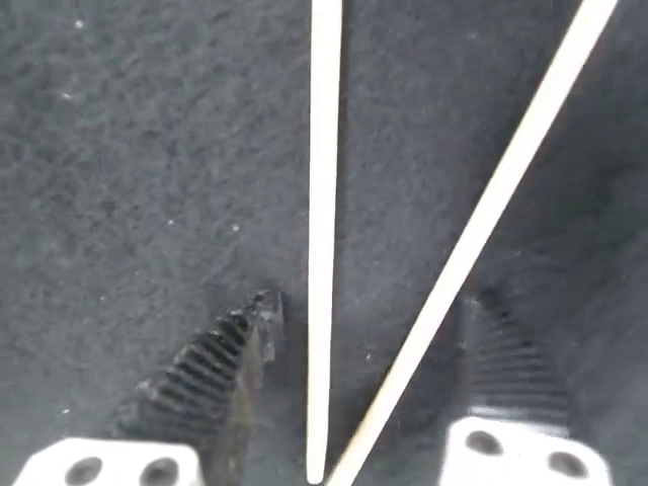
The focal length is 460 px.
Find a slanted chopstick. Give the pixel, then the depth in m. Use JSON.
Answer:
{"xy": [496, 197], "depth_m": 0.113}

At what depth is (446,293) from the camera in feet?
0.396

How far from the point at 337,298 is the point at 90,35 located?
0.081 m

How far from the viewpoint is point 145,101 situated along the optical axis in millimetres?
99

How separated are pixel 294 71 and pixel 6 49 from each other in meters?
0.059

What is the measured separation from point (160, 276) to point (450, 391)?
0.287 ft

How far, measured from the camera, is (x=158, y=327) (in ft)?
0.388

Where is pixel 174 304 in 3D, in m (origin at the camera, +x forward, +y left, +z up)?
(0.116, 0.040, -0.015)

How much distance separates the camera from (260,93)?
100 millimetres

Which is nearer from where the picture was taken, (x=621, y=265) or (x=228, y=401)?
(x=228, y=401)

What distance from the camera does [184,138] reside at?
10.2cm

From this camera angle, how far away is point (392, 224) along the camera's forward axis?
114mm

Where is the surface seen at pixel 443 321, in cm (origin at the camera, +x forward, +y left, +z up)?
(12.5, -3.0, -2.1)

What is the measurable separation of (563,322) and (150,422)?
0.108m

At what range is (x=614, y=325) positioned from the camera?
5.12 inches

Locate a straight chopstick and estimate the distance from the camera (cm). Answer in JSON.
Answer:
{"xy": [324, 222], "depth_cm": 11.1}

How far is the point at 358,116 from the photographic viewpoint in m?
0.104
